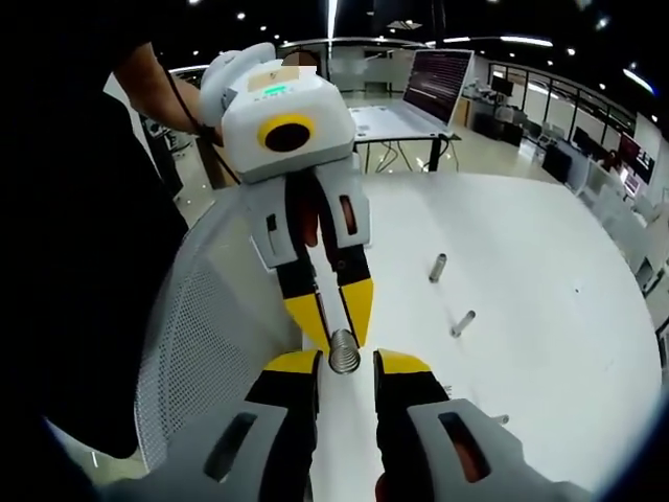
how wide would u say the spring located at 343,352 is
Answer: roughly 0.7 inches
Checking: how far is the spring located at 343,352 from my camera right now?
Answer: roughly 4.9 inches
